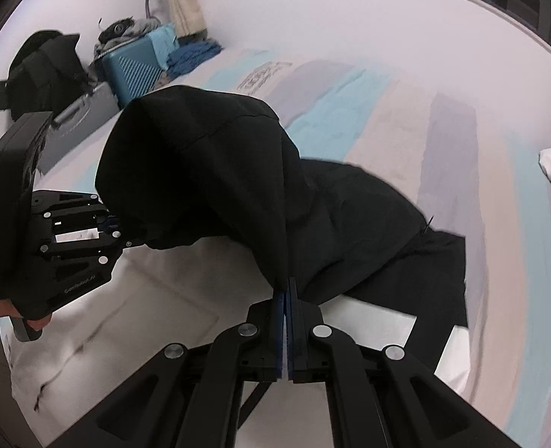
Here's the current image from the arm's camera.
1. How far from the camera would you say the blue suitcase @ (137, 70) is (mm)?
about 716 mm
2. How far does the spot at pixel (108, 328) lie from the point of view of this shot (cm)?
about 21.9 cm
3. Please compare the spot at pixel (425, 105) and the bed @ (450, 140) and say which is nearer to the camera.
the bed @ (450, 140)
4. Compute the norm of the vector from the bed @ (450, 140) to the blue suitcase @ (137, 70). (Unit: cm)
about 114.9 cm
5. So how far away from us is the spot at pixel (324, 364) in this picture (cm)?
about 6.6 cm
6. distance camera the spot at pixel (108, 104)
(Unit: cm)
about 70.0 cm
